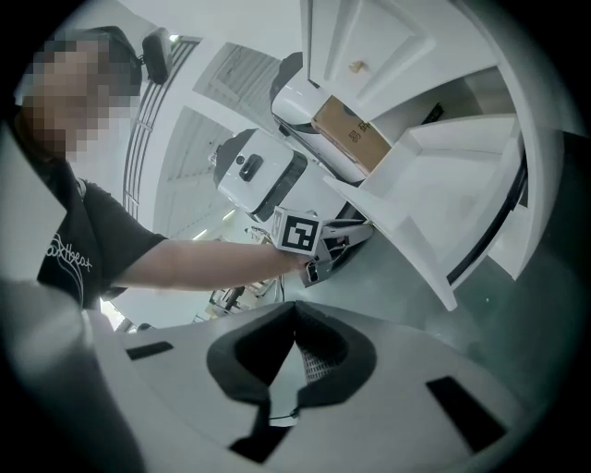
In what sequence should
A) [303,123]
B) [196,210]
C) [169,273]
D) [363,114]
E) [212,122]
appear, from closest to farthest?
[169,273] < [363,114] < [303,123] < [212,122] < [196,210]

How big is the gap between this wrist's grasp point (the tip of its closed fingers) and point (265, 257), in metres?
0.162

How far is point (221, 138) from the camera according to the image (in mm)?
2362

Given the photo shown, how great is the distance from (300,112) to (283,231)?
0.792 m

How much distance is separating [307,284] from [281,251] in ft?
0.320

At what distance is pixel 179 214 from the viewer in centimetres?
281.2

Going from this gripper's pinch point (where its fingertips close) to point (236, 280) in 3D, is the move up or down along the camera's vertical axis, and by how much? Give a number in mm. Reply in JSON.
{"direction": "down", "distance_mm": 34}

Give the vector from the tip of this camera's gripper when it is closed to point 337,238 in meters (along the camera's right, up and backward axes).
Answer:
(0.084, 0.046, -0.148)

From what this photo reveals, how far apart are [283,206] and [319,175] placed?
0.957 feet

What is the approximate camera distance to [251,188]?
77.4cm

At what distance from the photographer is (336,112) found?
386mm

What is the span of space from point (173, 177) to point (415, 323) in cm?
332.1

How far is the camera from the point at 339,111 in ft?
1.255

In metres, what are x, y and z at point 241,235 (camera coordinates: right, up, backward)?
(-2.193, 0.003, -5.367)

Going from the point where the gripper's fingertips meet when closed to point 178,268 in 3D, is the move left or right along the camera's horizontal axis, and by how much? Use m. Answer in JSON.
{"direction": "left", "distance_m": 0.208}

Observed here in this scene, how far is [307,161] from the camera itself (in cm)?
77.9

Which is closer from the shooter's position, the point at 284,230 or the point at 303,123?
the point at 284,230

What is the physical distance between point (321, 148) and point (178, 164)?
101.15 inches

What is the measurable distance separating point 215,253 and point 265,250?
0.313 ft

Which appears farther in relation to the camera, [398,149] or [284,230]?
[398,149]

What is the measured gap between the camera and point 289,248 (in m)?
0.226

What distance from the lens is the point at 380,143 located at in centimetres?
41.7

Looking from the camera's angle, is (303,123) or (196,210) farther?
(196,210)

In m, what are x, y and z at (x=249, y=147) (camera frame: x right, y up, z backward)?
(-0.268, 0.508, -0.706)

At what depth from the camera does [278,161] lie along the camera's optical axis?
0.741 metres

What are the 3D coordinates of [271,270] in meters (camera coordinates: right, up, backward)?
(-0.049, -0.068, -0.264)

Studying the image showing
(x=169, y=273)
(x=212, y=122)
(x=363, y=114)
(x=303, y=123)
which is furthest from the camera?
(x=212, y=122)
